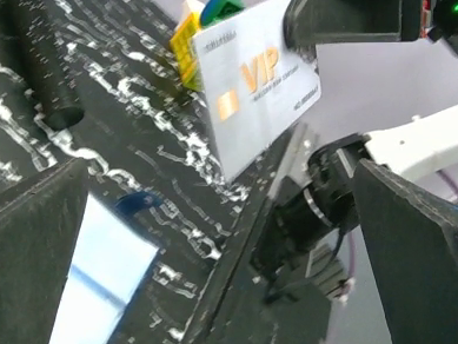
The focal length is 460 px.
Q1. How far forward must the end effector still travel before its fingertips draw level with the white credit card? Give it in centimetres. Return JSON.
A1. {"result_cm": 4.0}

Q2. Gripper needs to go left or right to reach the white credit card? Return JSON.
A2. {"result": "right"}

